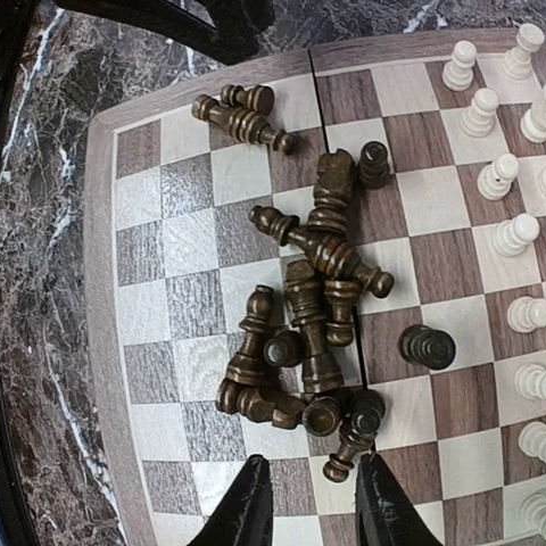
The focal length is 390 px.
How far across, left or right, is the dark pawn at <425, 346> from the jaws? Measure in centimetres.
Right: 3.6 cm
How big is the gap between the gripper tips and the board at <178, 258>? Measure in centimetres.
Approximately 12.7 cm
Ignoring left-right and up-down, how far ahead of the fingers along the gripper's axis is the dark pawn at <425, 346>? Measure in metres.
Approximately 0.036 m
